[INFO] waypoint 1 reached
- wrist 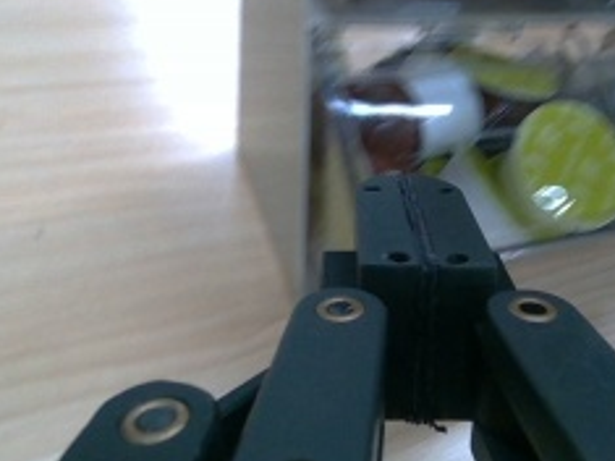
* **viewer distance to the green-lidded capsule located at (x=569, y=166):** 22 cm
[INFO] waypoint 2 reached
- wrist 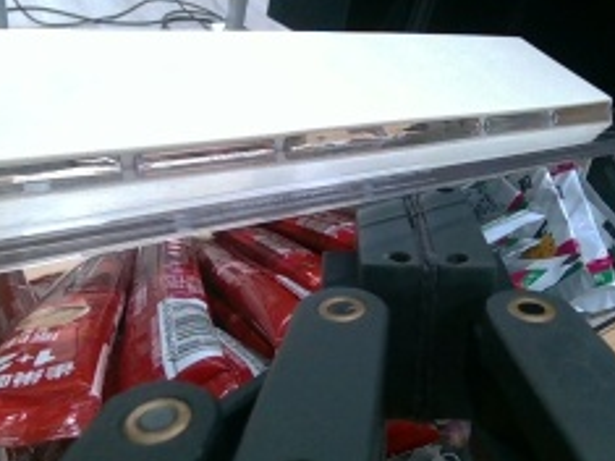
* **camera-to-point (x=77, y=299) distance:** 15 cm
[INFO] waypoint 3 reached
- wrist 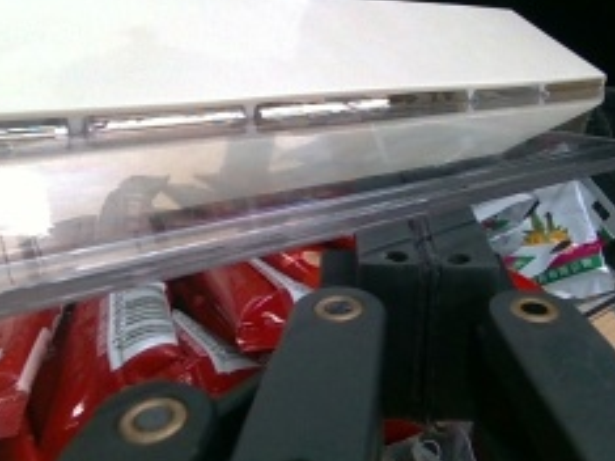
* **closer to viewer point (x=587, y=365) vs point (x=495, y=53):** point (x=587, y=365)
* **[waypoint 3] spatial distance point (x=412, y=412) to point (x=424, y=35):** 17 cm
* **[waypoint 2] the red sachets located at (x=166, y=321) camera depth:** 13 cm
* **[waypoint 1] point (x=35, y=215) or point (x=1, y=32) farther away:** point (x=1, y=32)
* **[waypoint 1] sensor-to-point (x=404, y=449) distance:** 23 cm
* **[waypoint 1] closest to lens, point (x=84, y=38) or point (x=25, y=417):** point (x=25, y=417)
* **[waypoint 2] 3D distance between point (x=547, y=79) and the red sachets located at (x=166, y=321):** 21 cm
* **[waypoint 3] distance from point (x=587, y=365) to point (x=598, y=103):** 21 cm
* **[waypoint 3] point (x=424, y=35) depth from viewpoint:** 22 cm
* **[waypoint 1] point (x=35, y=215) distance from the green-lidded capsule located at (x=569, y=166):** 25 cm
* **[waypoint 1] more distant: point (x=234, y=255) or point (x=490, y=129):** point (x=234, y=255)
